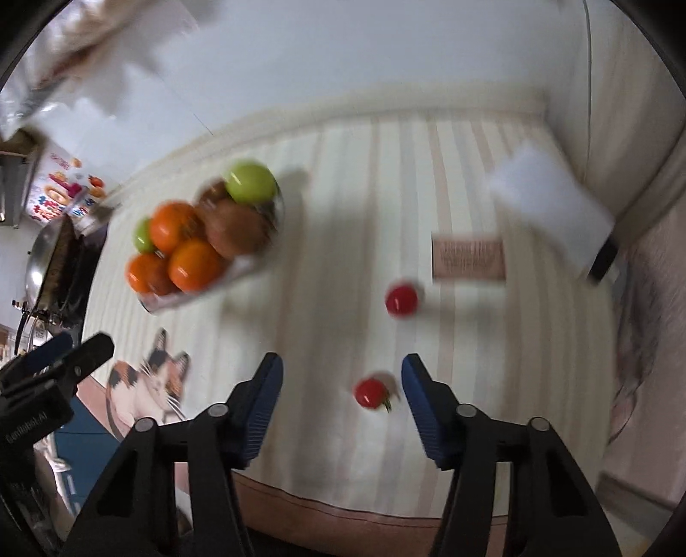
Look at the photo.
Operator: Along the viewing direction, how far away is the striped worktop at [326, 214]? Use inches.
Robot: 11.6
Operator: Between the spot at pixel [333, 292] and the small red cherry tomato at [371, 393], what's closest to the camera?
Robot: small red cherry tomato at [371, 393]
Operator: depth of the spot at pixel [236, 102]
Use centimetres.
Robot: 31.3
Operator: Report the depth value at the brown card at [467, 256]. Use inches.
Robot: 9.2
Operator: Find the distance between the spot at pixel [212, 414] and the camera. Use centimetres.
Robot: 7.0
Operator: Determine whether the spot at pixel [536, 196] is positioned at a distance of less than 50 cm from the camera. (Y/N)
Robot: Y.
